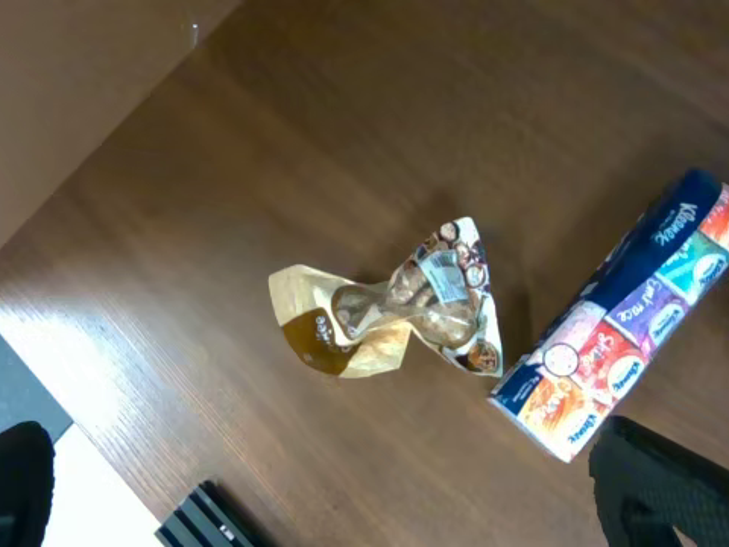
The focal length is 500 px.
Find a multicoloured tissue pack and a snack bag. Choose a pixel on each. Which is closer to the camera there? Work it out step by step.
Multicoloured tissue pack: at (573, 379), depth ≈ 39.5 cm
Snack bag: at (350, 321), depth ≈ 44.3 cm
Comparison: 39.5 < 44.3
Closer: multicoloured tissue pack
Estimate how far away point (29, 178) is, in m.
0.529
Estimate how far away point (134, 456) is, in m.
0.490
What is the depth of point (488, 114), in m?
0.518
